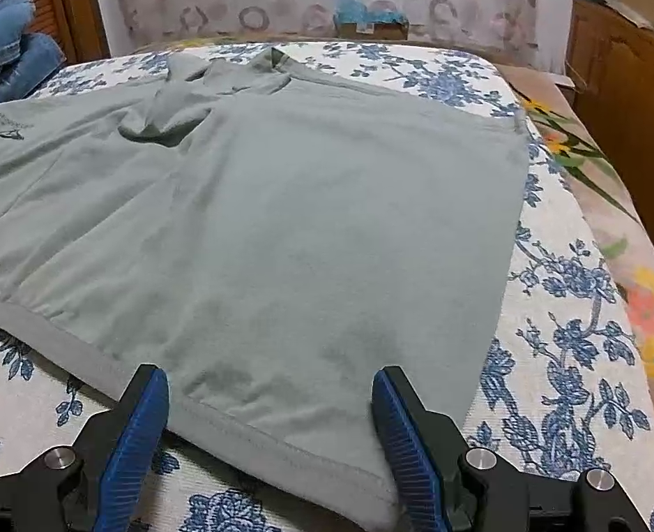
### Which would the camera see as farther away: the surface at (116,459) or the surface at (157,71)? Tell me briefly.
The surface at (157,71) is further.

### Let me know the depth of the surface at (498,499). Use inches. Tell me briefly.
2.6 inches.

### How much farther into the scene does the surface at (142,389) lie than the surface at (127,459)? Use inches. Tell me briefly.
The surface at (142,389) sits 0.8 inches further back.

